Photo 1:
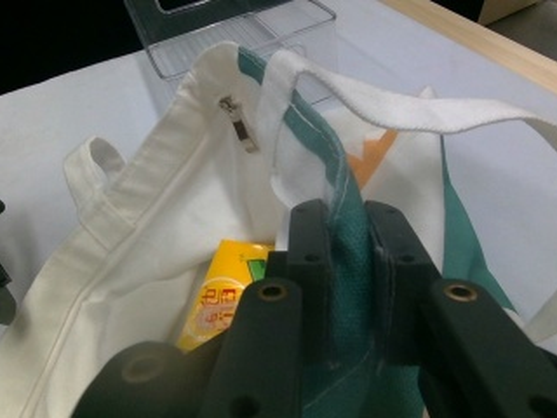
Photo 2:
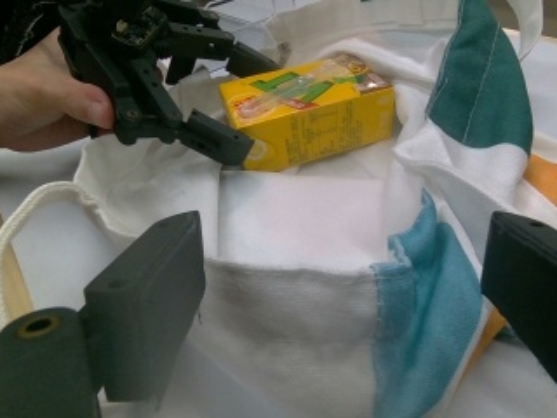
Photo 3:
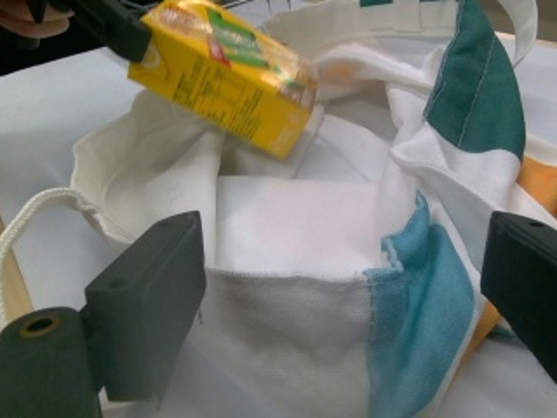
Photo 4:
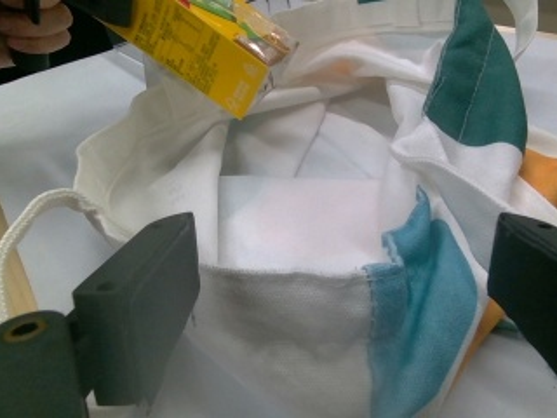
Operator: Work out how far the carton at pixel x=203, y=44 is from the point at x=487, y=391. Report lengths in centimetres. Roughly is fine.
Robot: 22
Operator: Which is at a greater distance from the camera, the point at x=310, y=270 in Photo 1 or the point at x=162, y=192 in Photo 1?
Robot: point at x=162, y=192 in Photo 1
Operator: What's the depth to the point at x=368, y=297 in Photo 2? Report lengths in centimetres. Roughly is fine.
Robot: 10
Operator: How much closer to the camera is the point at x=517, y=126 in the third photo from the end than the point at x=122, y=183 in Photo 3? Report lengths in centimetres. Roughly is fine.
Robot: 9
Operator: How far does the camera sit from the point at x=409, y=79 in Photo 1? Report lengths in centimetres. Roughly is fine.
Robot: 37
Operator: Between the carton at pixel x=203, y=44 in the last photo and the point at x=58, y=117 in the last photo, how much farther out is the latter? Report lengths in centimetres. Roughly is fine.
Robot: 20
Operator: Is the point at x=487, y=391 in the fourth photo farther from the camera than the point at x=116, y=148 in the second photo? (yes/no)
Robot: No
